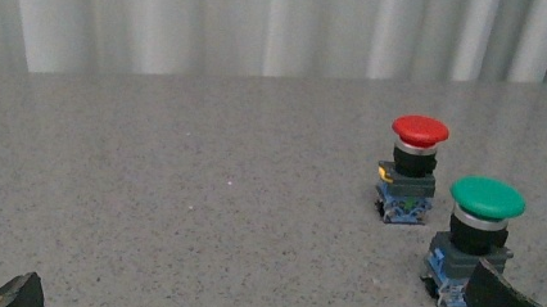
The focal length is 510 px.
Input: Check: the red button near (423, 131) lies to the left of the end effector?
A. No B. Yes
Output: A. No
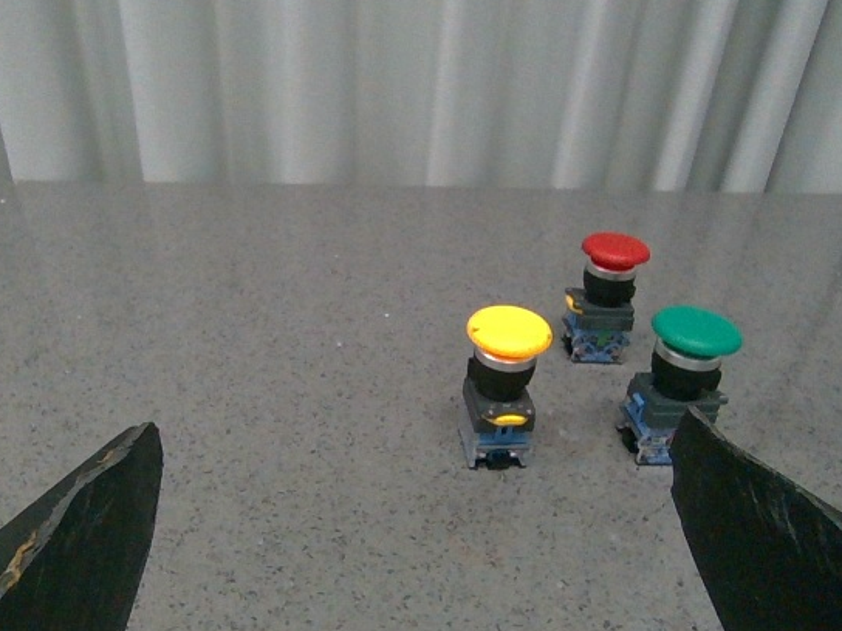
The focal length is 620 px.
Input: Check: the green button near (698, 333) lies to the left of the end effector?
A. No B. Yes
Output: A. No
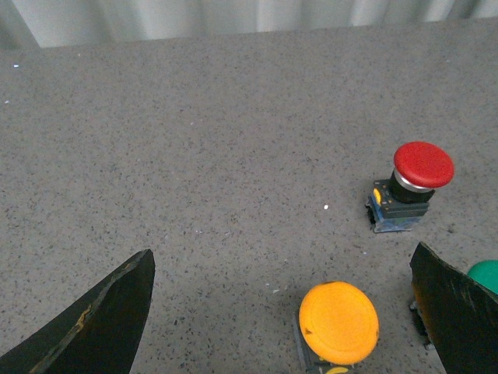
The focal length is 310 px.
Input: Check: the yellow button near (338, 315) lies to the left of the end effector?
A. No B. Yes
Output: A. No
